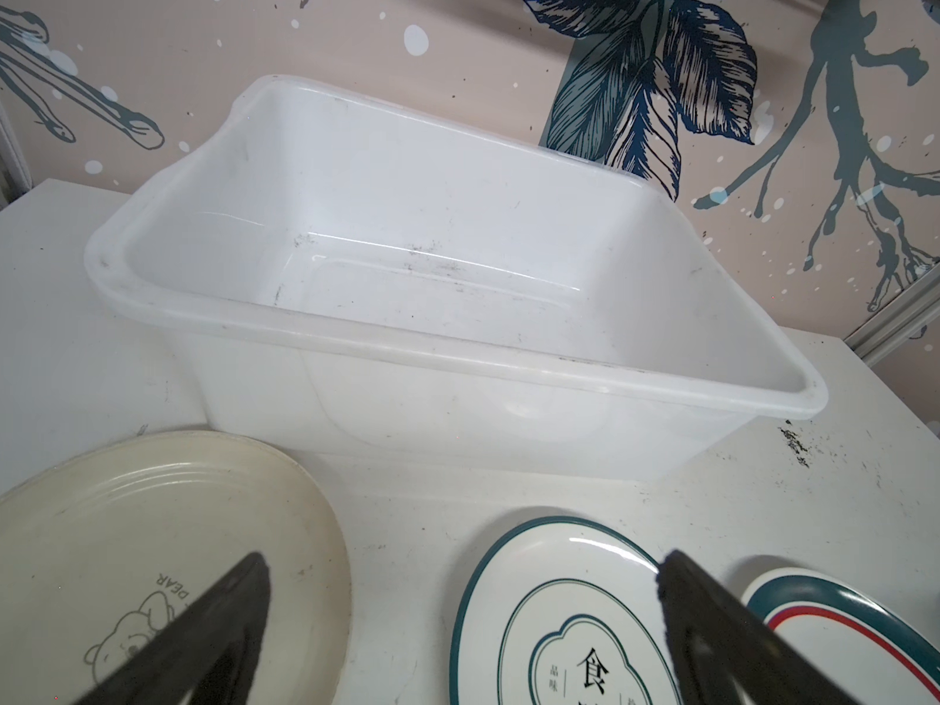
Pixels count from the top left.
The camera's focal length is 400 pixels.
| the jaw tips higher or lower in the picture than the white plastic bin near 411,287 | lower |
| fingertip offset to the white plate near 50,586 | left 207 millimetres; down 105 millimetres; forward 69 millimetres |
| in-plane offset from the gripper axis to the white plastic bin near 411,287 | left 51 millimetres; down 59 millimetres |
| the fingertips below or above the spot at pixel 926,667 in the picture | above |
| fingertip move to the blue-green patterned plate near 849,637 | right 304 millimetres; down 241 millimetres; forward 114 millimetres |
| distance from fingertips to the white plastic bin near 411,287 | 371 millimetres |
